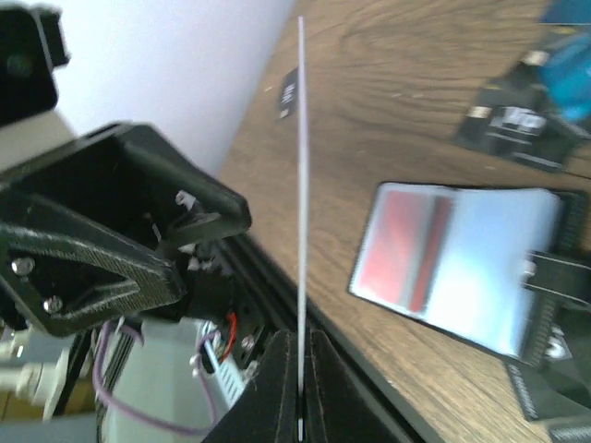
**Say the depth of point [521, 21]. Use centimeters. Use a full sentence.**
Point [521, 21] is at a depth of 26.2 centimeters.

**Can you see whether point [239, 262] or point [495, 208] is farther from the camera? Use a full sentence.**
From the camera's viewpoint, the farther of point [239, 262] and point [495, 208] is point [239, 262].

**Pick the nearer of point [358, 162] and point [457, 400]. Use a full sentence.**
Of point [358, 162] and point [457, 400], the lower depth value goes to point [457, 400].

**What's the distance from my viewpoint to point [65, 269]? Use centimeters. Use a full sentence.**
Looking through the camera, point [65, 269] is about 14.8 centimeters away.

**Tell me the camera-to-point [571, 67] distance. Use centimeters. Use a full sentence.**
Point [571, 67] lies at roughly 22.4 centimeters from the camera.

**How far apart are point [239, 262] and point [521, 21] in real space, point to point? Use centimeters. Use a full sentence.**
The straight-line distance between point [239, 262] and point [521, 21] is 38.4 centimeters.

